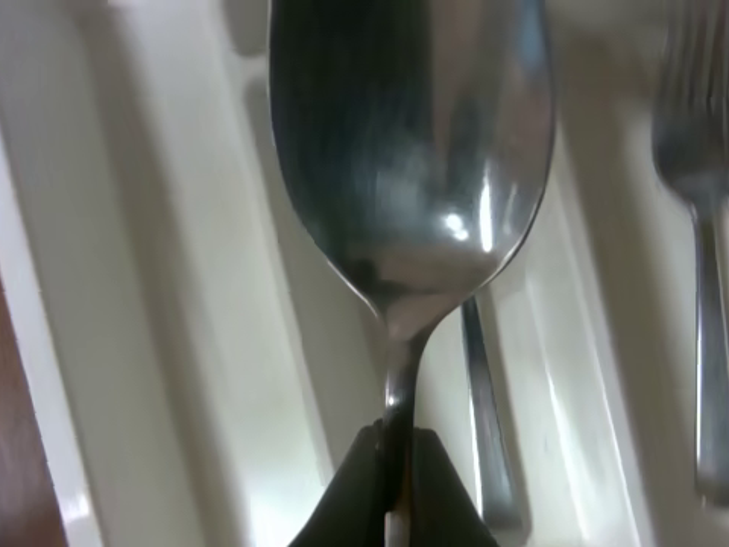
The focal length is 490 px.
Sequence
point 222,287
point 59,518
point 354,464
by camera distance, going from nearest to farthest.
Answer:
point 354,464
point 222,287
point 59,518

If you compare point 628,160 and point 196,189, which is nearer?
point 628,160

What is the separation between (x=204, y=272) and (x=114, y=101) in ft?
0.32

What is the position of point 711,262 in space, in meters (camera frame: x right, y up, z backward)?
(0.142, 0.005, -0.191)

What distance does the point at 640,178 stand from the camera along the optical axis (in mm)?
197

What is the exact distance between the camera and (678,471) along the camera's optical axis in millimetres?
199

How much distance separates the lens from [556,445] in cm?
20.7

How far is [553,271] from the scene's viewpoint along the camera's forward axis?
20.2cm

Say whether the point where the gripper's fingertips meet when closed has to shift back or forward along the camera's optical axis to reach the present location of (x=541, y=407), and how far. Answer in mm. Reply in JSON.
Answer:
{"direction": "forward", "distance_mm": 114}

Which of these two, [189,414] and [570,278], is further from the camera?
[189,414]

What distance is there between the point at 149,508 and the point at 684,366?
25.9cm

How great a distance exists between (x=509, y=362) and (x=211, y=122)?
0.580 ft

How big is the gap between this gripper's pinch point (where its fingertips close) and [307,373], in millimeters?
141

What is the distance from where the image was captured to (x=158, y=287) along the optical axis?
247mm

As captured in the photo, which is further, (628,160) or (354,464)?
(628,160)

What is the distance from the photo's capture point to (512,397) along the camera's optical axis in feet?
0.69

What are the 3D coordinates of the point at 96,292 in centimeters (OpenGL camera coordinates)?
(-13.4, -0.9, -25.4)

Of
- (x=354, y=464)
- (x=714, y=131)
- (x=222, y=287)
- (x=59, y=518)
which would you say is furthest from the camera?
(x=59, y=518)

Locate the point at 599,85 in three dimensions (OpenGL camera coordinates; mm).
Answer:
(97, 78, -197)

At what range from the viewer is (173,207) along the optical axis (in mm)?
244

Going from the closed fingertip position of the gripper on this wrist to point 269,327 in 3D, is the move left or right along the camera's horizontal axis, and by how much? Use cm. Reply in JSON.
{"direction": "left", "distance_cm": 5.0}

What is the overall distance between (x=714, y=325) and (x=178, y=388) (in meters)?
0.24

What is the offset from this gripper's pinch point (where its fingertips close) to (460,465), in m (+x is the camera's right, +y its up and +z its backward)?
(0.037, -0.051, -0.121)

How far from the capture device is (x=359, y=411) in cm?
22.6

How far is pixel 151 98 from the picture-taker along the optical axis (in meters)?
0.24

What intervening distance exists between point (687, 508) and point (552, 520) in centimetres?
5.7

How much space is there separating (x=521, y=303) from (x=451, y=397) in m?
0.05
